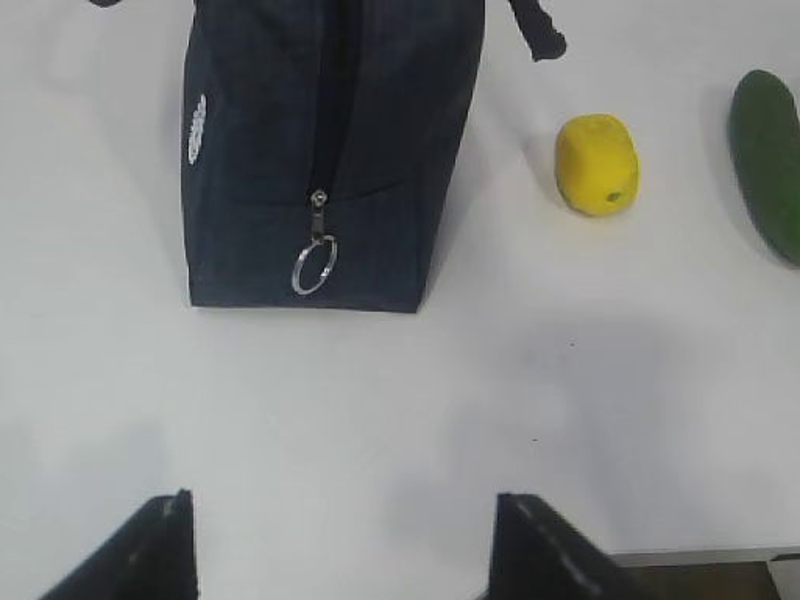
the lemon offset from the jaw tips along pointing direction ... 370 millimeters
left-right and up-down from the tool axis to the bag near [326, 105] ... left by 5 millimeters and up by 53 millimeters
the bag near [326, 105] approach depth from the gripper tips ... 224 millimeters
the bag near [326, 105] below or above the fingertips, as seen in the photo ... above
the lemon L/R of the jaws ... right
